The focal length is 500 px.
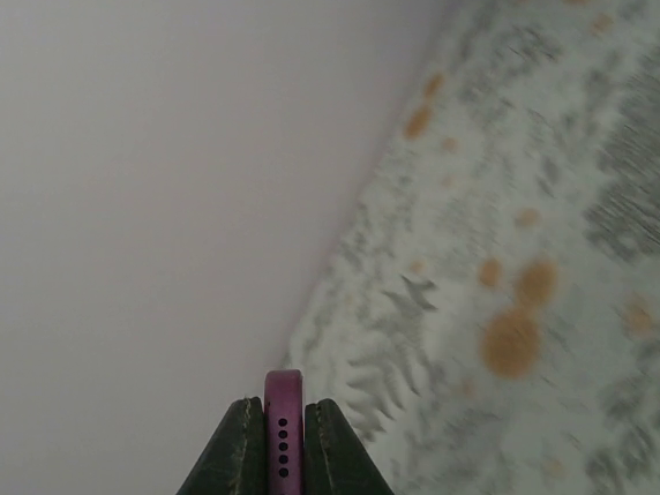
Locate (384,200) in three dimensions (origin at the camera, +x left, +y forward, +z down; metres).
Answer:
(-0.054, 0.518, -0.048)

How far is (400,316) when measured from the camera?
431 millimetres

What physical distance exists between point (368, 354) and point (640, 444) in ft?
0.74

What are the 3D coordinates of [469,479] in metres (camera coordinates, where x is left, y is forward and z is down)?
(-0.085, 0.320, 0.144)

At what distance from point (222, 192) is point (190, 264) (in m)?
0.08

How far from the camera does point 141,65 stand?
0.44 metres

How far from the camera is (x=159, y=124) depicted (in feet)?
1.51

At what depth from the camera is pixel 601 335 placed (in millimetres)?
286

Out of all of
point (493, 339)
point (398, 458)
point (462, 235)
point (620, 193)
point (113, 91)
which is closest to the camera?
point (620, 193)

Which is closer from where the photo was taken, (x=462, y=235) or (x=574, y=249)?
(x=574, y=249)

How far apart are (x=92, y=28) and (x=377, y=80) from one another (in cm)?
28.2

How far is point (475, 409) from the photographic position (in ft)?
1.10

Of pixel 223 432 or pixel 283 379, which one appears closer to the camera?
pixel 223 432

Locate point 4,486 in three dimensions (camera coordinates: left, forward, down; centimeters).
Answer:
(36.2, 51.4, 26.6)

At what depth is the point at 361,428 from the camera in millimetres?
421

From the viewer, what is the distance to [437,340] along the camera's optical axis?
0.39 m

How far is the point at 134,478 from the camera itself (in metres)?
0.57

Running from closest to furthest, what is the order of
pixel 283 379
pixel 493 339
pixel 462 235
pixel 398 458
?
pixel 283 379
pixel 493 339
pixel 398 458
pixel 462 235

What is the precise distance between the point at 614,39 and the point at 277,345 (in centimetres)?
42.8

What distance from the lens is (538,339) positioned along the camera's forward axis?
31.6cm

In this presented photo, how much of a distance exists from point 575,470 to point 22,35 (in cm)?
50.1

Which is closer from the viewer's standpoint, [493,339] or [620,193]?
[620,193]

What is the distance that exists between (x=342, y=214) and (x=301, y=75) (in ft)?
0.51
